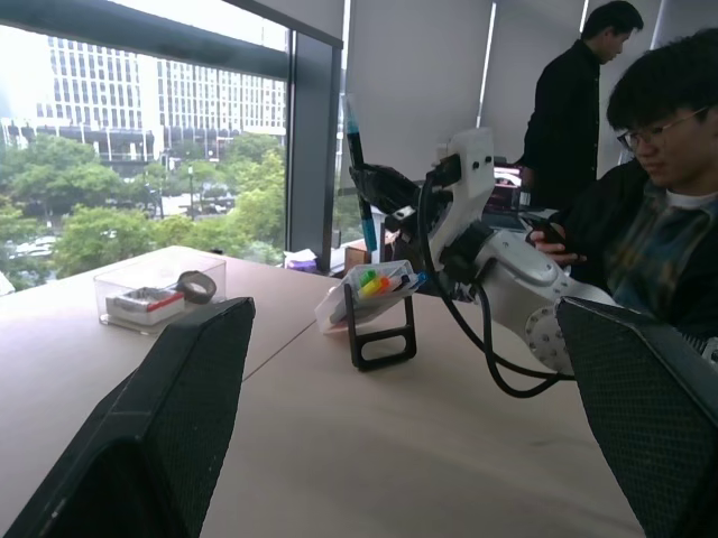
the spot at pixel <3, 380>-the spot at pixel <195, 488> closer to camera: spot at pixel <195, 488>
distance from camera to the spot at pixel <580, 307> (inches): 4
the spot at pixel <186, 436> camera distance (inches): 3
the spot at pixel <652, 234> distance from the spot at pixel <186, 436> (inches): 39
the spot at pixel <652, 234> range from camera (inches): 34
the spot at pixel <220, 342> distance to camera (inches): 3
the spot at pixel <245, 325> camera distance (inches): 4
